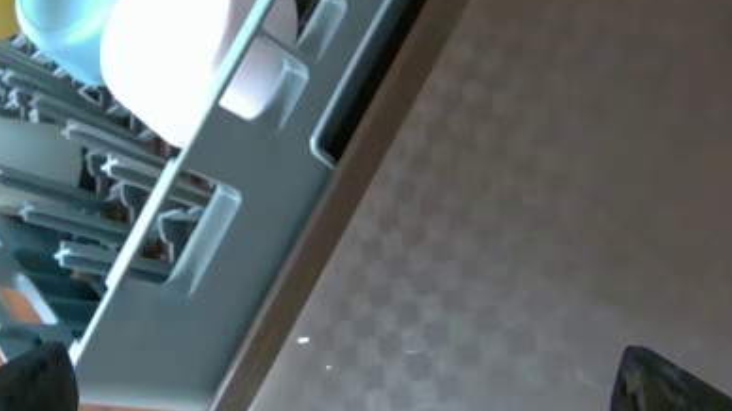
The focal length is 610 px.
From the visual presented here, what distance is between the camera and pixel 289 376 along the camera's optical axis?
1.071ft

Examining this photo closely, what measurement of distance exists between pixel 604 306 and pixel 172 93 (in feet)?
0.73

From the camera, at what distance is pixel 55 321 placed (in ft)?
1.14

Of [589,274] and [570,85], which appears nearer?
[589,274]

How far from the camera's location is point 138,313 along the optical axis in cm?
28.7

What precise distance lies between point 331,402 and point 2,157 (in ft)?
0.92

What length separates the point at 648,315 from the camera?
24.6cm

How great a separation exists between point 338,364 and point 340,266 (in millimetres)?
50

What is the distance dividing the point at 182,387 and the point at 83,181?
19.8 centimetres

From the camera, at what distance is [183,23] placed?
0.30 metres

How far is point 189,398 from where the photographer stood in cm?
33.6

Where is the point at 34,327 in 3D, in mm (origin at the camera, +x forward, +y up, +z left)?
(329, -67, 181)

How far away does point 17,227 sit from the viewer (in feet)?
1.42

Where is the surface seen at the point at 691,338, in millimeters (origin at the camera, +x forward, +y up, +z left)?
(237, -49, -122)

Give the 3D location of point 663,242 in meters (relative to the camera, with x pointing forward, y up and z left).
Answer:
(0.250, -0.014, -0.118)

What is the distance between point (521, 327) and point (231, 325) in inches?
6.06

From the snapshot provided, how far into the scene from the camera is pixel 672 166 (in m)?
0.26

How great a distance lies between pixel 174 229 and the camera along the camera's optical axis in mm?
297

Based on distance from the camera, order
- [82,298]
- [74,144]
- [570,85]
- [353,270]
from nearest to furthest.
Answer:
[570,85], [353,270], [82,298], [74,144]

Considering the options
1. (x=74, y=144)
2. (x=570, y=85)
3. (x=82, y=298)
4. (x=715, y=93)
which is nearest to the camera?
(x=715, y=93)

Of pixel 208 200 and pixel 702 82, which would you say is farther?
pixel 208 200

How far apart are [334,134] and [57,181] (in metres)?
0.21

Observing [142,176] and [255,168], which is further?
[142,176]
